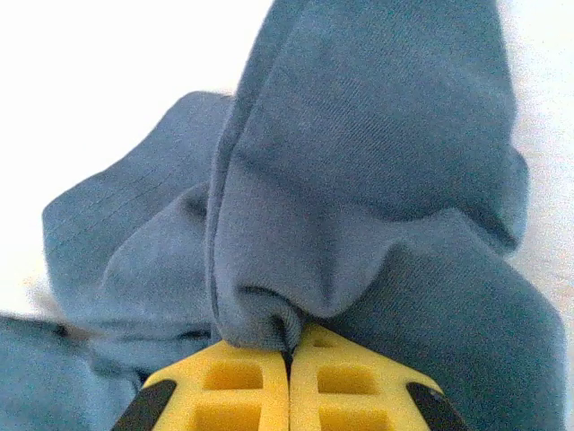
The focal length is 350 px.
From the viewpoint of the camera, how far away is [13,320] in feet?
0.649

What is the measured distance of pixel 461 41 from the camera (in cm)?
8.9

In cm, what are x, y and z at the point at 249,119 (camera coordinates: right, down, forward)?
(-1.0, -2.6, 9.6)

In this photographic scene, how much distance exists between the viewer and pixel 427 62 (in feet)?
0.296

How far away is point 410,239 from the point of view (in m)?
0.087

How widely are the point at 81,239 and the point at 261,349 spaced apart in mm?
89

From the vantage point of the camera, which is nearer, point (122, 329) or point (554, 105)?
point (554, 105)

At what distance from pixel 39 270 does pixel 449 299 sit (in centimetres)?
20.1

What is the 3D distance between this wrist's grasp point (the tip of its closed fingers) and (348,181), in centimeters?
4.6

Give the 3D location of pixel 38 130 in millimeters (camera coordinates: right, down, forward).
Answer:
(-119, -41, 169)

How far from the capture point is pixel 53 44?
154mm

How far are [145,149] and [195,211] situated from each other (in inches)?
1.56

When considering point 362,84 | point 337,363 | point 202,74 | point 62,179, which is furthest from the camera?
point 62,179

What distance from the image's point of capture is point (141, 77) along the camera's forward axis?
0.452 feet

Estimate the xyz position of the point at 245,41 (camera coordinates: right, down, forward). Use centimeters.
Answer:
(-1.3, -5.8, 11.8)

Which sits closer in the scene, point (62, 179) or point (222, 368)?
point (222, 368)

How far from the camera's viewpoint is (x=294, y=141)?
0.095 metres

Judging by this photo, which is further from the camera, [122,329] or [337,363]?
[122,329]

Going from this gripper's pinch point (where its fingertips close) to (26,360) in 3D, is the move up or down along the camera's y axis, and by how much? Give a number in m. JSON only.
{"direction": "down", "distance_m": 0.042}

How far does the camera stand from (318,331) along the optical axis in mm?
84

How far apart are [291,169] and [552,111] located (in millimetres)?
67

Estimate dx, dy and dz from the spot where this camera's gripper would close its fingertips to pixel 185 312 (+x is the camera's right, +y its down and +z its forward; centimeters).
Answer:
(-3.1, -0.5, 1.0)

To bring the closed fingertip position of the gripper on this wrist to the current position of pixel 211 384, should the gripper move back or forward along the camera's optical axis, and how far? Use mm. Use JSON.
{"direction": "back", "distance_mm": 27}

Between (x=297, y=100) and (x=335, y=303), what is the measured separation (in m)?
0.053

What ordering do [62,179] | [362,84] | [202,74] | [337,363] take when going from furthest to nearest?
[62,179] > [202,74] > [362,84] > [337,363]

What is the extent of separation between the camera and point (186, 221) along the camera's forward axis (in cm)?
10.9

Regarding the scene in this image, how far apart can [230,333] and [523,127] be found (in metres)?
0.090
